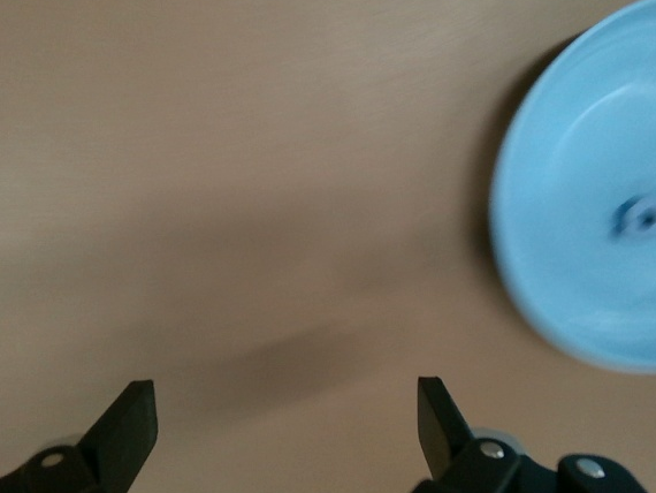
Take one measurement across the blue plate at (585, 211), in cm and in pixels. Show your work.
True size ~ 17.4 cm
Edge pixels: (585, 32), (585, 359)
Size in pixels = 359 - 32 = 327 px
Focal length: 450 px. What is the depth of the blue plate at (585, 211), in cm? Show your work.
Distance from the camera = focal length * true size / size in pixels = 450 * 17.4 / 327 = 23.9 cm
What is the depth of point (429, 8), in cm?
23.3
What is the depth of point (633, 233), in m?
0.25
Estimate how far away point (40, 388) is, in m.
0.26
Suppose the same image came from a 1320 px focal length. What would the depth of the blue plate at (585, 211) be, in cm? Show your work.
Distance from the camera = focal length * true size / size in pixels = 1320 * 17.4 / 327 = 70.2 cm
